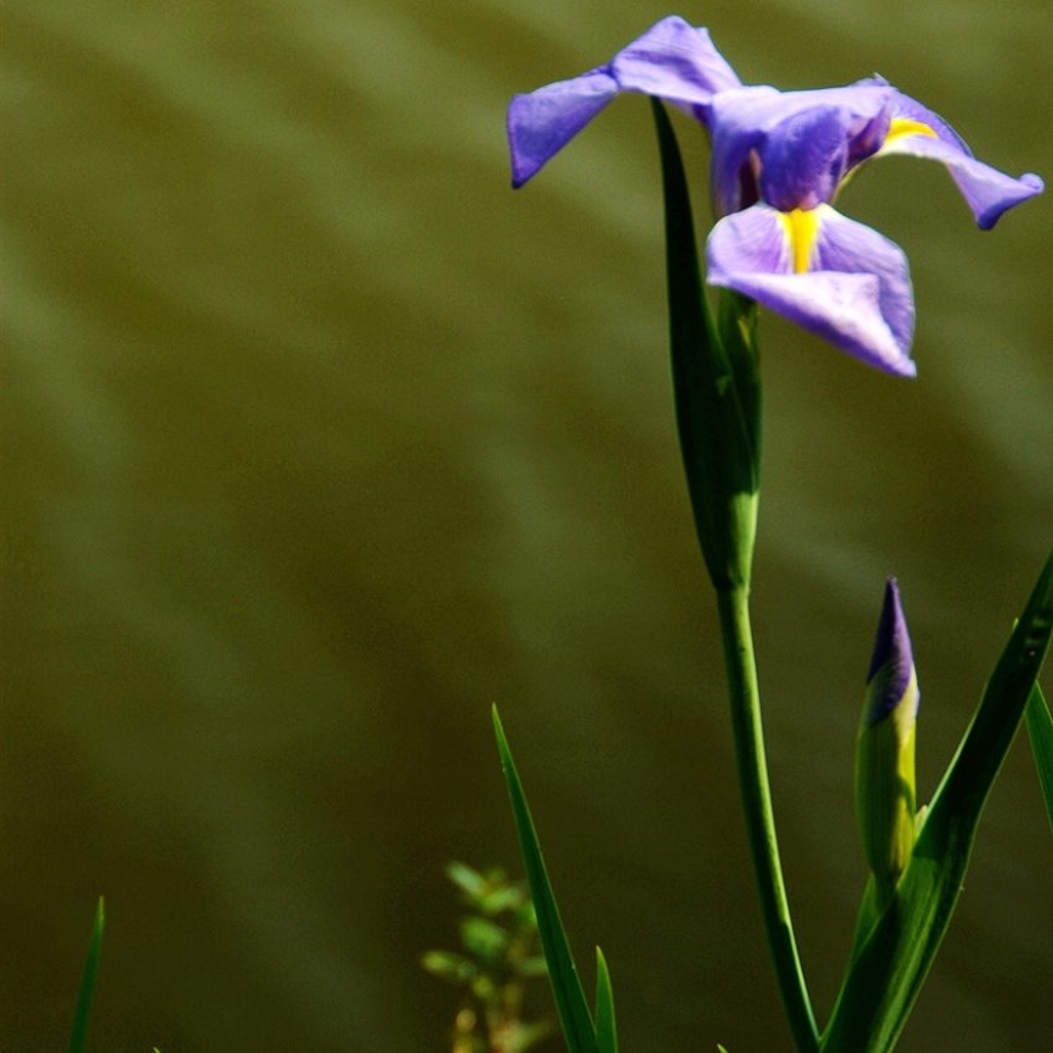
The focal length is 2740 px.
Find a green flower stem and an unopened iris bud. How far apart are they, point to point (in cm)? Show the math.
Green flower stem: at (764, 818), depth ≈ 51.4 cm
Unopened iris bud: at (888, 746), depth ≈ 53.4 cm
Offset in the image plane ≈ 2.9 cm
Depth offset = 53.4 - 51.4 = 2.0 cm
Distance = sqrt(offset in the image plane^2 + depth offset^2) = sqrt(2.9^2 + 2.0^2) = 3.5 cm
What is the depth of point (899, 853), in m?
0.53
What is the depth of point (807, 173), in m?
0.52
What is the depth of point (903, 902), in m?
0.53
